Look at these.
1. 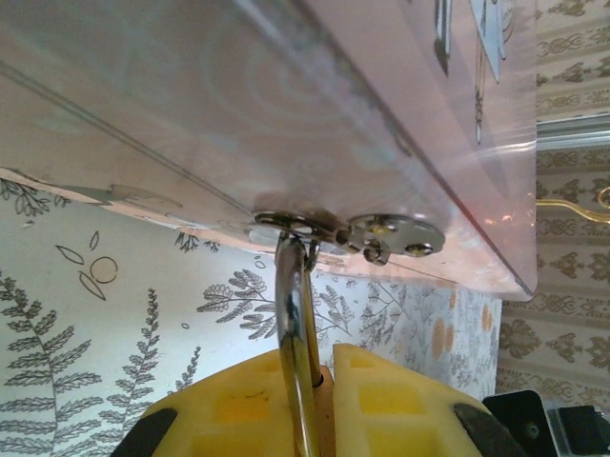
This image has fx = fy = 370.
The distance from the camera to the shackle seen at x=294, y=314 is 6.9 cm.
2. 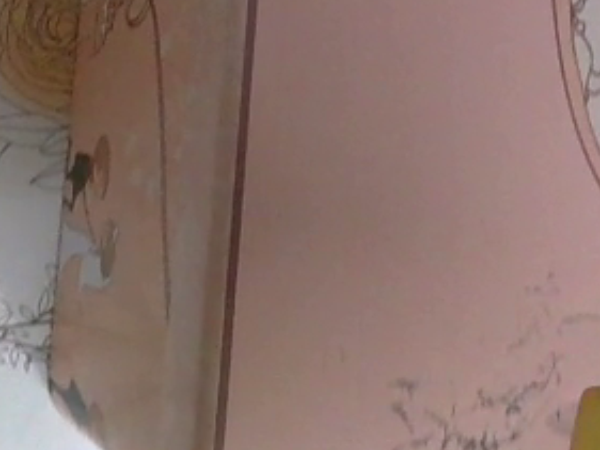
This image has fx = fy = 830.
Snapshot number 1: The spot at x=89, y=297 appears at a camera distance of 9.8 cm.
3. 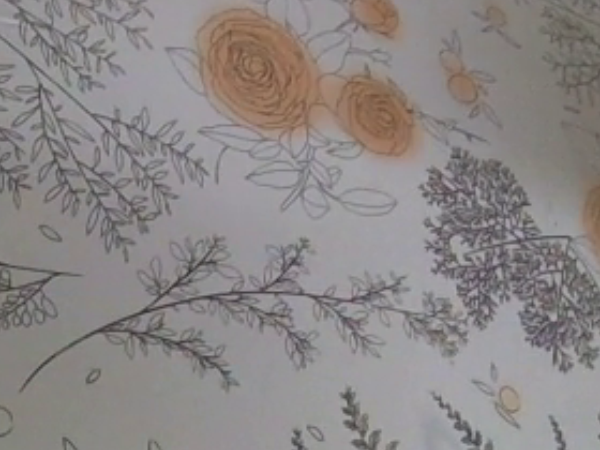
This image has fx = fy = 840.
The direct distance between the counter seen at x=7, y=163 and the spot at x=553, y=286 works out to 17.4 cm.
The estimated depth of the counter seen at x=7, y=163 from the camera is 18.4 cm.
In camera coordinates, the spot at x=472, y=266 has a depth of 25.8 cm.
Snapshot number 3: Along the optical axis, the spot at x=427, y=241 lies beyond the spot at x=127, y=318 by 6.4 cm.
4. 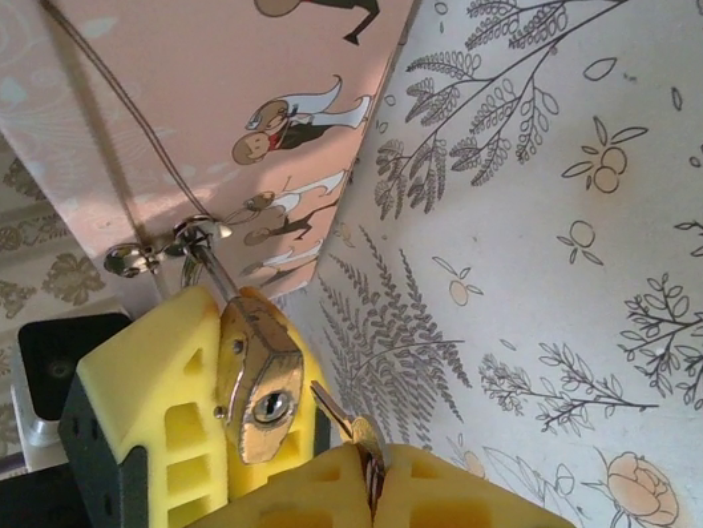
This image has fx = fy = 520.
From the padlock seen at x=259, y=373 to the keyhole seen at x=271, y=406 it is 0.9 cm.
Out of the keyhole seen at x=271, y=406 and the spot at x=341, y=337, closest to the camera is the keyhole seen at x=271, y=406.
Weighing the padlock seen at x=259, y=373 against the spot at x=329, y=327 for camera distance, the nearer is the padlock seen at x=259, y=373.
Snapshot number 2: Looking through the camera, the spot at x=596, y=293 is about 15.3 cm away.
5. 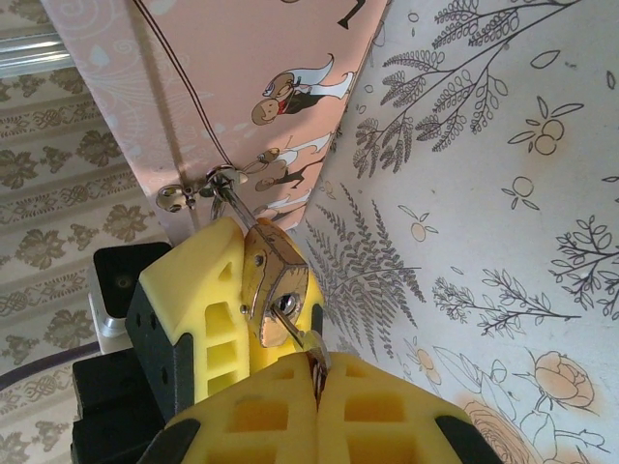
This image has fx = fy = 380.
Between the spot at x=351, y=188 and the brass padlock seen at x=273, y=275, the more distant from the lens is the spot at x=351, y=188.
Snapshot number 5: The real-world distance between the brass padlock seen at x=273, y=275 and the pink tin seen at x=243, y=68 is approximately 6.2 cm.
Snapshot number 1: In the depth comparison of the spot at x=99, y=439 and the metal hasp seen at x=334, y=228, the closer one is the metal hasp seen at x=334, y=228.
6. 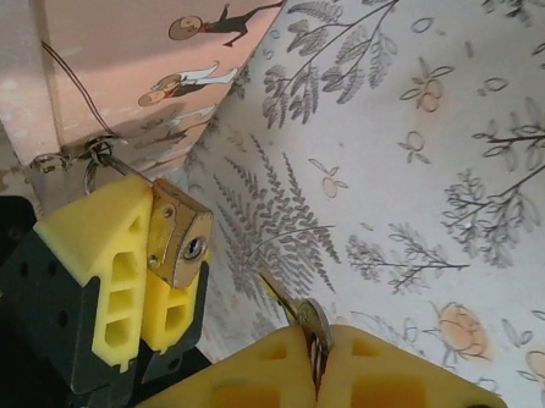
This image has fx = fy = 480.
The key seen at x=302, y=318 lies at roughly 9.0 cm from the camera.
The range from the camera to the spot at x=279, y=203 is 21.6 cm.
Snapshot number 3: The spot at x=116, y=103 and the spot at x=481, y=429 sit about 13.1 cm from each other.
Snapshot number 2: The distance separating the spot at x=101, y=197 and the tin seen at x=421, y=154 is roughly 6.5 cm.
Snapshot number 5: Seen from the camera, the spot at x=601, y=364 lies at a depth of 9.4 cm.
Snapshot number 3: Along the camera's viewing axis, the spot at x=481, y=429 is 23.7 cm out.
